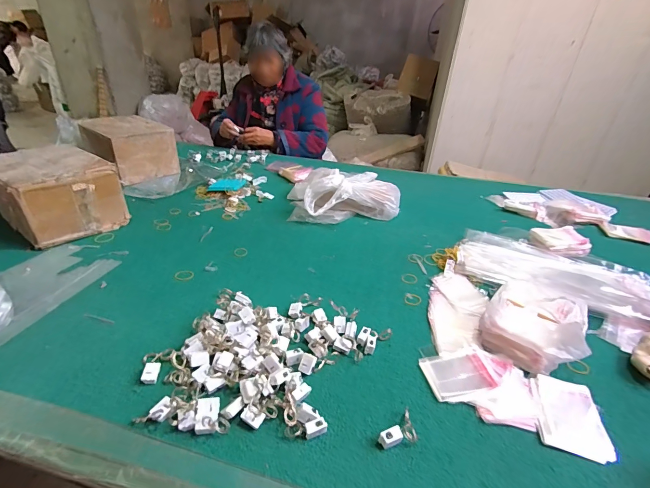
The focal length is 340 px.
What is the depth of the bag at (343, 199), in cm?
96.4
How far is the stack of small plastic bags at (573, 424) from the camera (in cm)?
46.3
